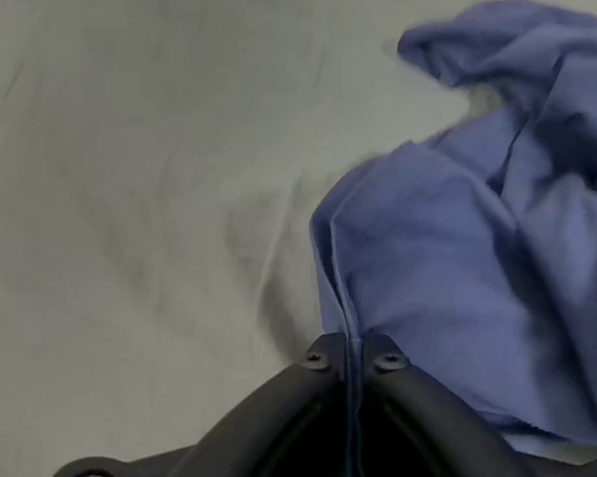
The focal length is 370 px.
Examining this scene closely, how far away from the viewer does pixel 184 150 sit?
180 millimetres

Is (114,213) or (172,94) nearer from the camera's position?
(114,213)

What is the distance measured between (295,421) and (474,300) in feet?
0.285

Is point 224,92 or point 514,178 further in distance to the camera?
point 224,92

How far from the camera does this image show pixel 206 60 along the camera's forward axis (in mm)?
206

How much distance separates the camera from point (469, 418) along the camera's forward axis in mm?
66

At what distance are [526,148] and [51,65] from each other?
0.331 metres

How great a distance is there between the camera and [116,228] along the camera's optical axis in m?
0.168

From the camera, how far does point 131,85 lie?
0.674 feet

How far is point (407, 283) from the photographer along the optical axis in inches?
5.18

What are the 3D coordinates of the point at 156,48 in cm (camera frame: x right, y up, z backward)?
(-10.1, 12.3, -21.7)

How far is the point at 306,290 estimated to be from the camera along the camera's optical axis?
147 millimetres

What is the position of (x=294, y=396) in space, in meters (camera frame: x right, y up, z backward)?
(-0.002, -0.036, -0.080)

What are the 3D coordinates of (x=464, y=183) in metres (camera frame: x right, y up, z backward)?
(0.067, 0.021, -0.138)

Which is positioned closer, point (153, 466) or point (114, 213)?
point (153, 466)

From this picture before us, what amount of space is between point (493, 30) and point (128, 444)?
10.49 inches

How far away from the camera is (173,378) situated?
13.9 cm

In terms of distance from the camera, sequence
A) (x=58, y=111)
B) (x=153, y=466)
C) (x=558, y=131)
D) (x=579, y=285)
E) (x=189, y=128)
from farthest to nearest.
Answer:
(x=58, y=111), (x=189, y=128), (x=558, y=131), (x=579, y=285), (x=153, y=466)

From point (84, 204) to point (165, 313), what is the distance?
7.7cm

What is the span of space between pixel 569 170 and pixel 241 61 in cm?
19.1

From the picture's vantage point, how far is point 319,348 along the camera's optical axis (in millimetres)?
103

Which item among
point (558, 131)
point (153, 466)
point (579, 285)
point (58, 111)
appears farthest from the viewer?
point (58, 111)
